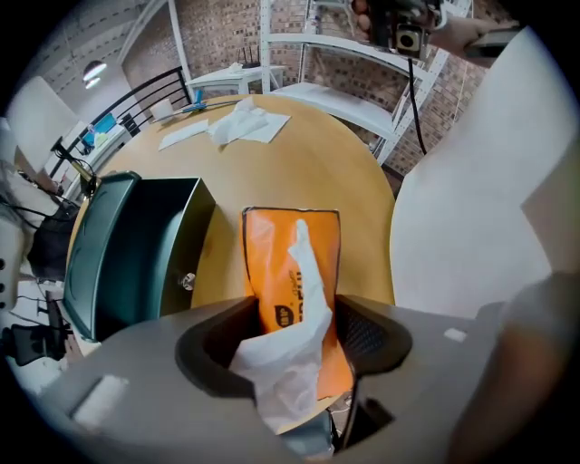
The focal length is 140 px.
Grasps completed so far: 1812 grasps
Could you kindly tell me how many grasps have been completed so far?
1812 grasps
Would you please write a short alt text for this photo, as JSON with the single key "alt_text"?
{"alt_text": "Wrist-camera view of a gripper holding a packet with white tissue over a table, beside an open container"}
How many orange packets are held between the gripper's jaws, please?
There is one orange packet between the jaws.
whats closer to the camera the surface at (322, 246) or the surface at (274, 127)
The surface at (322, 246).
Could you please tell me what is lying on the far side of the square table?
The table is actually round; crumpled white tissue or paper.
